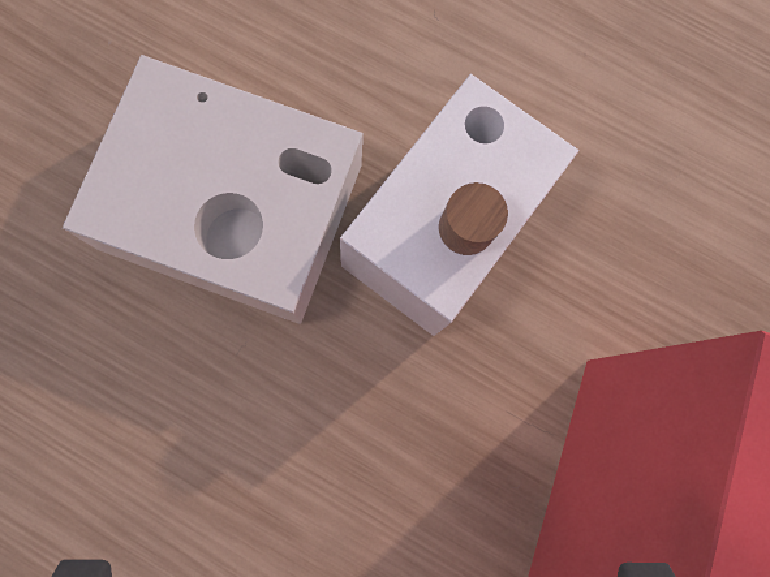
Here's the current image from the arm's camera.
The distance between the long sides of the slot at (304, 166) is 1.1 cm.
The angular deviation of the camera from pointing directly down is 10 deg.
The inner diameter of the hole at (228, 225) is 2.7 cm.
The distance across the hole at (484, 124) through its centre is 1.5 cm.
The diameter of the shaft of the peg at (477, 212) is 2.1 cm.
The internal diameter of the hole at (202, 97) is 0.4 cm.
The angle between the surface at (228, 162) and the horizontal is 0 deg.
